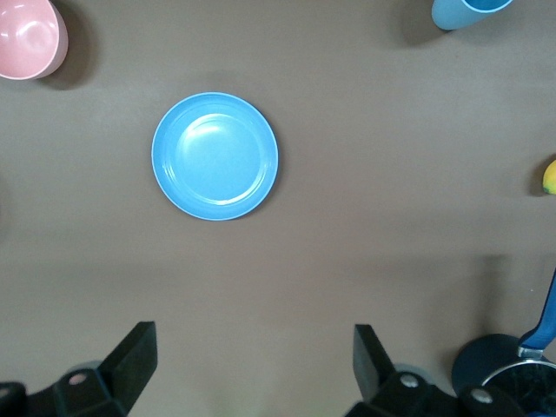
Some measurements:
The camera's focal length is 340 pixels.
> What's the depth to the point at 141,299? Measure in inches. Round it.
The depth is 24 inches.
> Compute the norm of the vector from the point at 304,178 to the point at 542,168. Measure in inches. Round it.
Somewhere around 15 inches.
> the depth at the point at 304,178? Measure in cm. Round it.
The depth is 55 centimeters.
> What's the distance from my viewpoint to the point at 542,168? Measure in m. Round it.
About 0.53 meters.
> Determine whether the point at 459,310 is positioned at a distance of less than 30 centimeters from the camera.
no
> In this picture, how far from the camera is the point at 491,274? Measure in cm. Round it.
It's roughly 57 centimeters from the lens.
